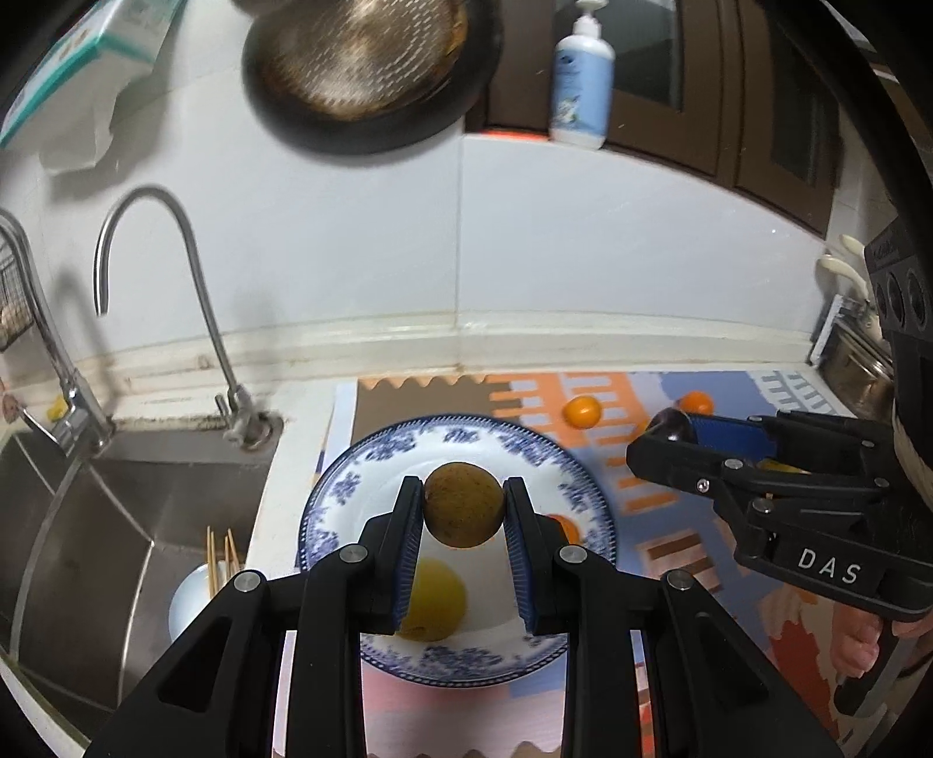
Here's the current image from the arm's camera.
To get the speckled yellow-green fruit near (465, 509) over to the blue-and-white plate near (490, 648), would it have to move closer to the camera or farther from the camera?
farther
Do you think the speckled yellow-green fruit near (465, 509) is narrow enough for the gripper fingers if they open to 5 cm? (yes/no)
yes
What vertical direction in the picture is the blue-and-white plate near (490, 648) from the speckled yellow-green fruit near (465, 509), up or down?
down
